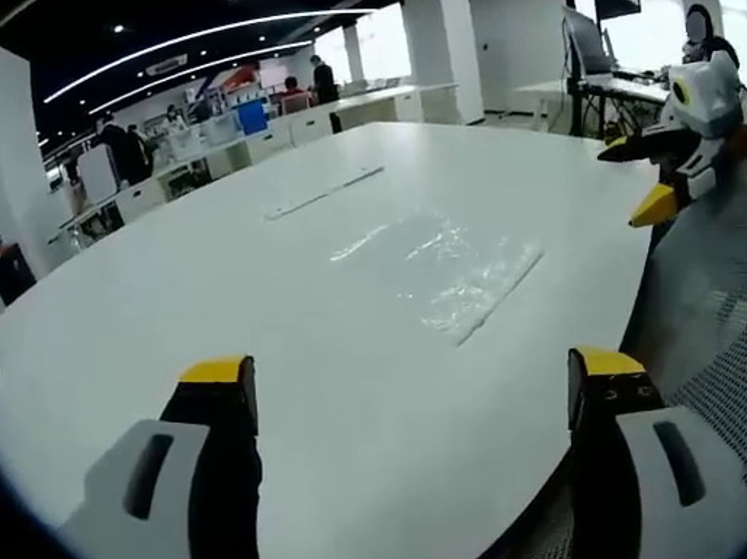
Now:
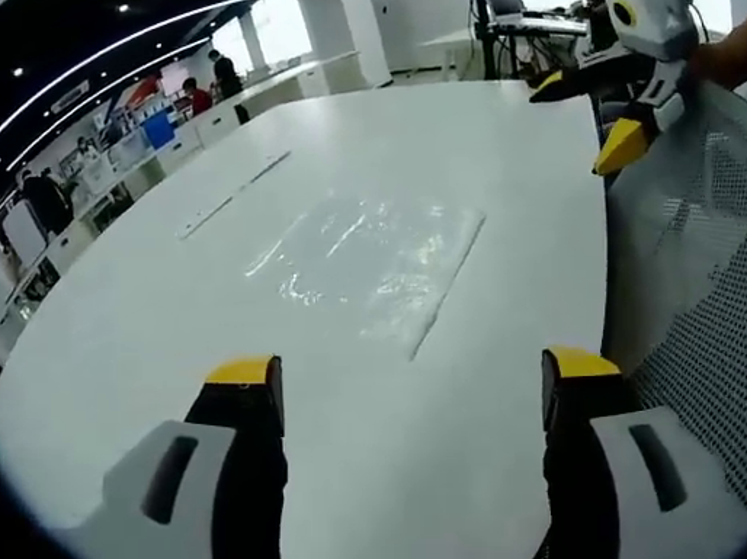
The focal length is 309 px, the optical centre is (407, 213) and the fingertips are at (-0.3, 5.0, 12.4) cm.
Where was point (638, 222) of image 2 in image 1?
[671, 283]
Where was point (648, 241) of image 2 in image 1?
[674, 297]
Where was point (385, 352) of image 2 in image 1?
[437, 340]
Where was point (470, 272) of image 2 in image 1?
[521, 292]
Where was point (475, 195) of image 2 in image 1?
[541, 235]
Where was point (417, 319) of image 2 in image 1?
[468, 321]
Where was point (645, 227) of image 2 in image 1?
[677, 287]
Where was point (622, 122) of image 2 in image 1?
[659, 186]
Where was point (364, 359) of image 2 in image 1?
[417, 343]
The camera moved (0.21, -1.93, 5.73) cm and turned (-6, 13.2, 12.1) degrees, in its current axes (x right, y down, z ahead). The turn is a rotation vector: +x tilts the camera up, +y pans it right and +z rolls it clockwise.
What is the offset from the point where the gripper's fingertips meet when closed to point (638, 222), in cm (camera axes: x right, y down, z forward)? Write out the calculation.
In image 1: (671, 283)
Lens distortion: too large to triangulate
Estimated depth ≈ 22.9 cm
Right of the camera ≈ 21.6 cm
Down from the camera ≈ 0.8 cm
From the fingertips = (right, down, depth) - fingertips = (21.6, 0.8, 22.9) - (-0.3, 5.0, 12.4) = (21.9, -4.2, 10.5) cm
Between the fingers? no
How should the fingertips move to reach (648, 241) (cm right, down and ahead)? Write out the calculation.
In image 1: (674, 297)
Lens distortion: too large to triangulate
Estimated depth ≈ 20.4 cm
Right of the camera ≈ 20.7 cm
Down from the camera ≈ 2.4 cm
From the fingertips = (right, down, depth) - fingertips = (20.7, 2.4, 20.4) - (-0.3, 5.0, 12.4) = (21.0, -2.6, 8.0) cm
Between the fingers? no
